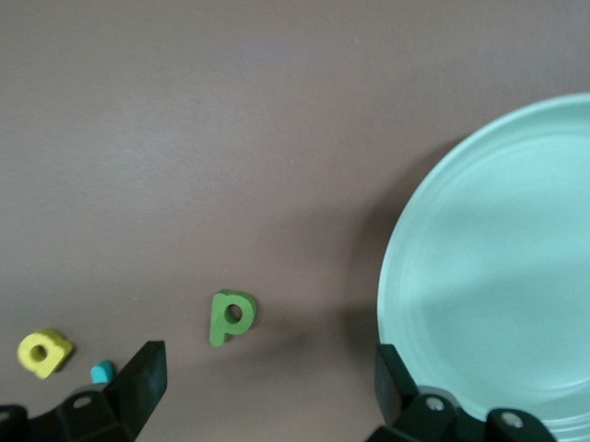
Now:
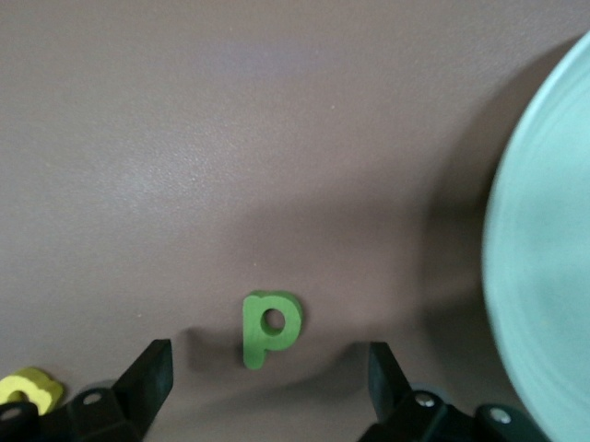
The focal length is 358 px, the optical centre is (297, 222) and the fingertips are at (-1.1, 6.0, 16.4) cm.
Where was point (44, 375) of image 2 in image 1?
[60, 335]
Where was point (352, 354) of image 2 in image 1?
[288, 342]
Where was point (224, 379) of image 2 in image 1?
[193, 352]
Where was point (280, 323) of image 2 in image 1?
[239, 315]
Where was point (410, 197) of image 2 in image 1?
[344, 231]
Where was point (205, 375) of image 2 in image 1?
[180, 347]
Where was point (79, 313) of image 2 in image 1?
[89, 292]
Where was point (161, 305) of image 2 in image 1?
[153, 293]
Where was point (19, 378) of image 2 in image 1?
[41, 336]
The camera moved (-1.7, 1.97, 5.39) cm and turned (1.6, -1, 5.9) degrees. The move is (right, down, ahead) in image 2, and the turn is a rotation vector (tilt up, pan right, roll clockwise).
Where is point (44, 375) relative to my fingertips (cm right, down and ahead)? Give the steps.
In image 1: (60, 335)
Lens distortion: small
Without the rotation = (60, 335) rotated by (-1.6, 1, -5.9) degrees = (80, 368)
Parallax in x = 80 − 44 = 36 px
Pixels from centre = 80 − 297 = -217 px
Depth = (focal length × move right − pixels from centre × move ahead) / parallax = (358 × (-1.7) − (-217) × 5.39) / 36 = (-608.6 − (-1169.63)) / 36 = 561.03 / 36 = 15.6 cm
Right of the camera ≈ -11.2 cm
Down from the camera ≈ 6.8 cm
From the fingertips = (right, down, depth) − fingertips = (-11.2, 6.8, 15.6) − (-1.1, 6.0, 16.4) = (-10.1, 0.8, -0.8) cm
Between the fingers? no
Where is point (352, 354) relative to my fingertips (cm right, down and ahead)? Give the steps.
In image 1: (288, 342)
Lens distortion: small
Without the rotation = (288, 342) rotated by (-1.6, 1, -5.9) degrees = (307, 353)
Parallax in x = 307 − 352 = -45 px
Pixels from centre = 307 − 297 = 10 px
Depth = (focal length × move right − pixels from centre × move ahead) / parallax = (358 × (-1.7) − 10 × 5.39) / (-45) = (-608.6 − 53.9) / (-45) = -662.5 / (-45) = 14.7 cm
Right of the camera = (x − centre x) × depth / focal length = (352 − 297) × 14.7 / 358 = 2.3 cm
Down from the camera = (y − centre y) × depth / focal length = (354 − 222) × 14.7 / 358 = 5.4 cm
From the fingertips = (right, down, depth) − fingertips = (2.3, 5.4, 14.7) − (-1.1, 6.0, 16.4) = (3.4, -0.6, -1.7) cm
Between the fingers? maybe
